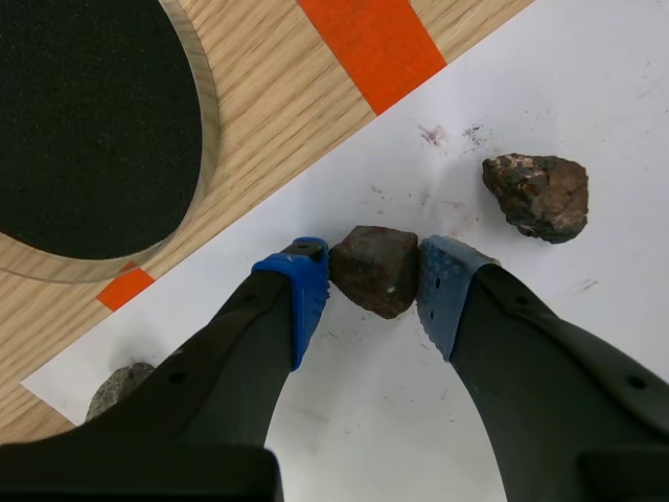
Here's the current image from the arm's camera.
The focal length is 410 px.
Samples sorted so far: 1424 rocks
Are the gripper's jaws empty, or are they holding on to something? Closed around a dark brown rock
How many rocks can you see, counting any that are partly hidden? There are three rocks in view.
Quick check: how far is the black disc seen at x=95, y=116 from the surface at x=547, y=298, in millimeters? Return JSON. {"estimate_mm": 133}
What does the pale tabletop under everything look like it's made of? Wood, or a wood-effect surface
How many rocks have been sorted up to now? So far, 1424 rocks have been sorted.
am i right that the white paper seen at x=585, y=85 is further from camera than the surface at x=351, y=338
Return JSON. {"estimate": false}
